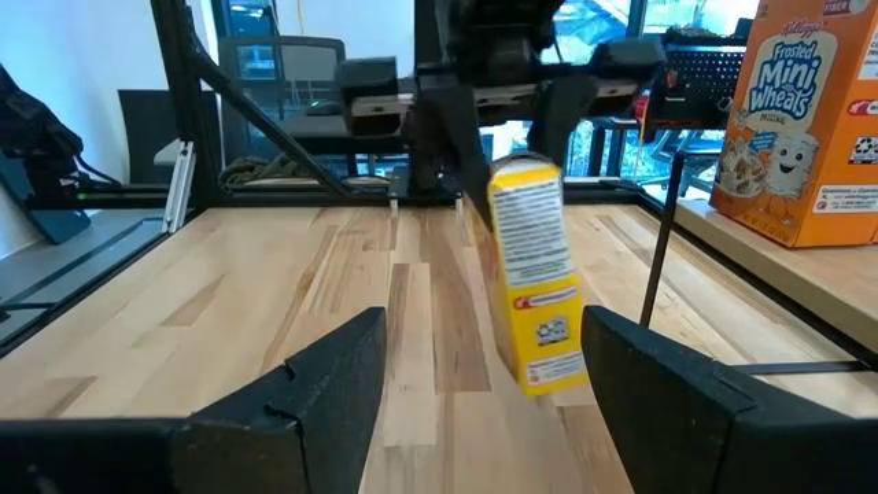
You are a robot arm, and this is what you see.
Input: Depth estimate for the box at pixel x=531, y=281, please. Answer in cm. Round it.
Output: 23 cm
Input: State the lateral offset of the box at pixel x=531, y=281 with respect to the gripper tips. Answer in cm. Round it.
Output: 3 cm right
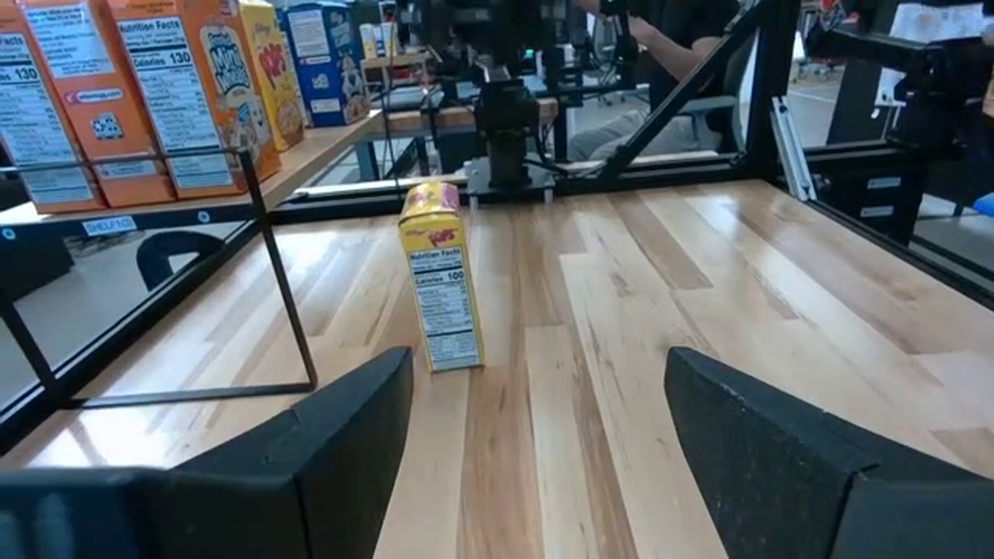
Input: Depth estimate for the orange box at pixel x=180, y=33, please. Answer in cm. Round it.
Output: 28 cm
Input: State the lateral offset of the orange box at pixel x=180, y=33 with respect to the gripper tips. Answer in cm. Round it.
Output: 19 cm left
